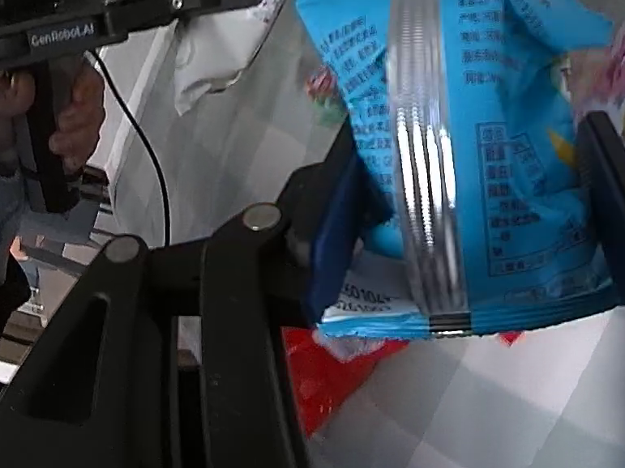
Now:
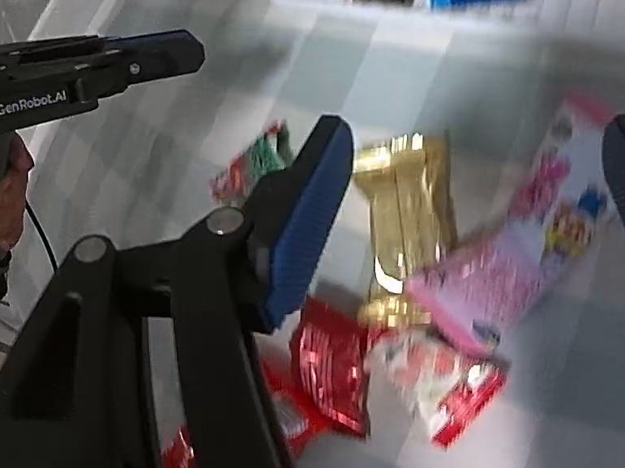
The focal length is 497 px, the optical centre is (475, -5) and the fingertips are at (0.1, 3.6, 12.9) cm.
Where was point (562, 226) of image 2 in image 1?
out of view
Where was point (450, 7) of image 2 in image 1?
out of view
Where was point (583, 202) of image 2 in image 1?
out of view
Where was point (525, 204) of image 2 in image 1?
[604, 86]
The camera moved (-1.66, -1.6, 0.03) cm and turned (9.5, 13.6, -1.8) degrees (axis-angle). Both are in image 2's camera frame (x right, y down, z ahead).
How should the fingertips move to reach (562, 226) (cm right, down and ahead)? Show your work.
Same point in image 1: out of view, so can't triangulate
Depth: about 18.7 cm
Right of the camera: about 3.6 cm
Down from the camera: about 9.5 cm
From the fingertips = (right, down, depth) - fingertips = (3.6, 9.5, 18.7) - (0.1, 3.6, 12.9) = (3.5, 5.9, 5.8) cm
Would the fingertips close on that exact spot? no
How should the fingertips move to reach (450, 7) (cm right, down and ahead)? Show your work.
Same point in image 1: out of view, so can't triangulate
Depth: about 27.2 cm
Right of the camera = (x - centre x) * depth / focal length = (450 - 475) * 27.2 / 497 = -1.4 cm
Down from the camera = (y - centre y) * depth / focal length = (7 - (-5)) * 27.2 / 497 = 0.7 cm
From the fingertips = (right, down, depth) - fingertips = (-1.4, 0.7, 27.2) - (0.1, 3.6, 12.9) = (-1.5, -2.9, 14.3) cm
Would the fingertips close on that exact spot? no
